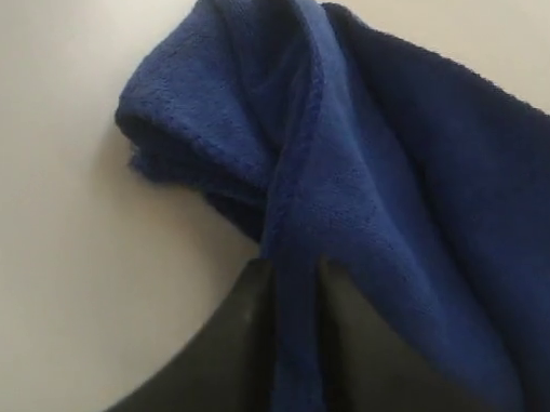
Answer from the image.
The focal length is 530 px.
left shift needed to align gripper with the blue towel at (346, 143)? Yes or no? No
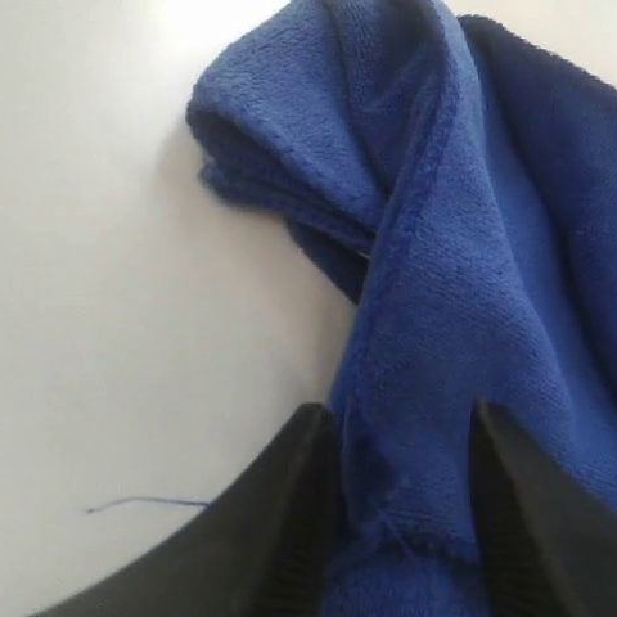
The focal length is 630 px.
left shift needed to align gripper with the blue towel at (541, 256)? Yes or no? No
